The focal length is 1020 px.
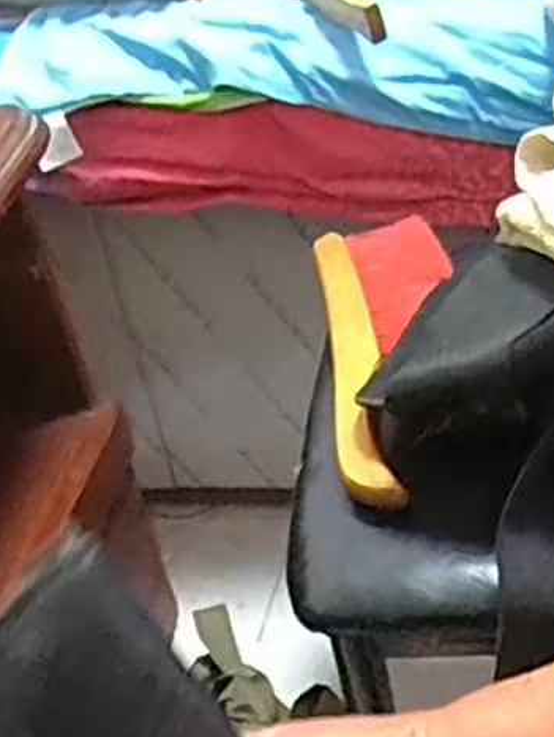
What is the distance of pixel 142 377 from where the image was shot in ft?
3.778

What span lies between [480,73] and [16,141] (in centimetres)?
37.1

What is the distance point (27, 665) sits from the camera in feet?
1.283

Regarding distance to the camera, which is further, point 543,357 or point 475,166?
point 475,166

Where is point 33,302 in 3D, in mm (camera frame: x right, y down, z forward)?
(-204, -56, 896)

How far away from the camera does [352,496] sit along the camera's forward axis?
58.0 centimetres

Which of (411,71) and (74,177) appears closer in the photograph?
(411,71)

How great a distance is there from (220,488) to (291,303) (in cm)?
28.5

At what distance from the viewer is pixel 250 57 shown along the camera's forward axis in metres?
0.857

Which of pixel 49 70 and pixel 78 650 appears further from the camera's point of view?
pixel 49 70

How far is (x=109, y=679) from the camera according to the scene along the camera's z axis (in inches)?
15.36

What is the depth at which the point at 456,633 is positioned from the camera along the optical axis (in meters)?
0.526

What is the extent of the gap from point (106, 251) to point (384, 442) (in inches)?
22.82

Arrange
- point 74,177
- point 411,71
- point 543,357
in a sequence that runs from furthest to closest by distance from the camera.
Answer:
point 74,177 → point 411,71 → point 543,357

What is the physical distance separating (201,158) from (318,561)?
1.490 feet

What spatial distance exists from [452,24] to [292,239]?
26.1 centimetres

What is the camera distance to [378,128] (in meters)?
0.855

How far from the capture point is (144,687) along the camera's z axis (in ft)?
1.279

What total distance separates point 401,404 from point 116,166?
47.1 centimetres

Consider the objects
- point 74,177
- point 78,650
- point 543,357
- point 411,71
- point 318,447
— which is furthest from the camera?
point 74,177

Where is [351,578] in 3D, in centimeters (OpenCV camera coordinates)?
(4.0, 11.3, 54.7)

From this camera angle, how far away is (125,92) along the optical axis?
0.894 m

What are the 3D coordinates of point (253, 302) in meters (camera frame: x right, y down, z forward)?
(-0.023, -0.069, 1.069)
